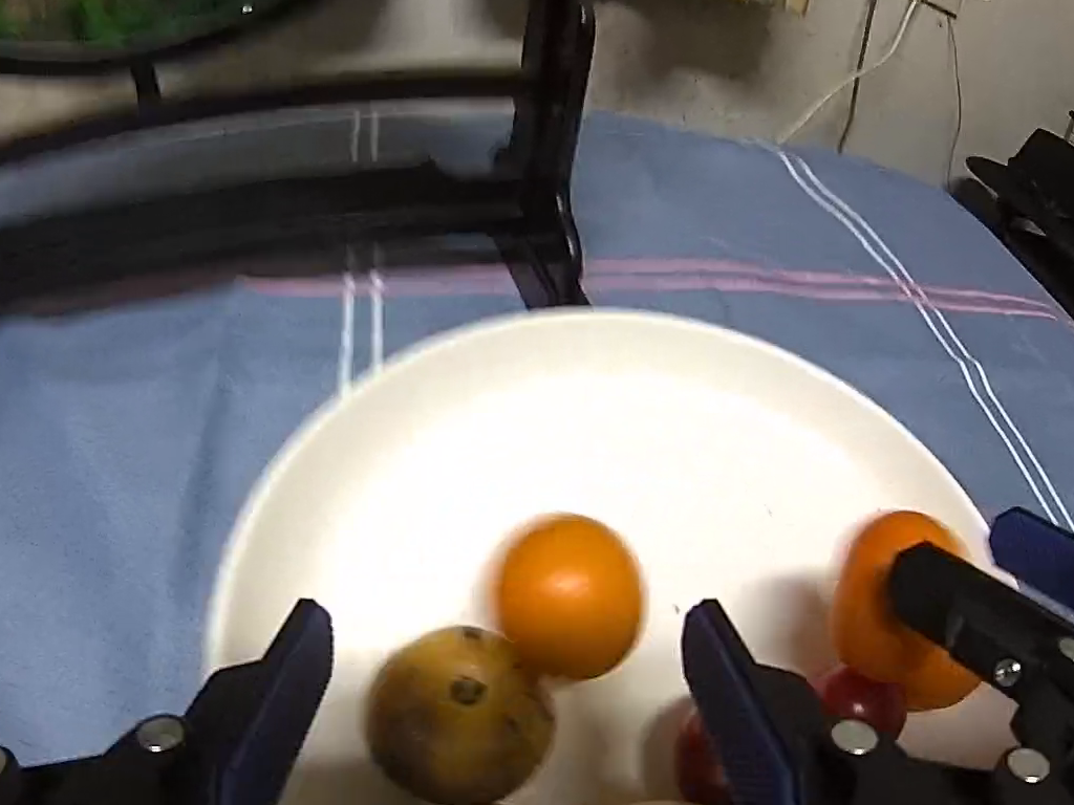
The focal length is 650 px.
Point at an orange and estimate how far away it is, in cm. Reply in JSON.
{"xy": [565, 591], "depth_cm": 13.1}
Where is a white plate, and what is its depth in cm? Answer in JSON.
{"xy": [734, 463], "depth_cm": 22.8}
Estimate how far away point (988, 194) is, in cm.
91.2
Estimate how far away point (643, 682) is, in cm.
17.6
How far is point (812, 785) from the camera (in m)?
0.066
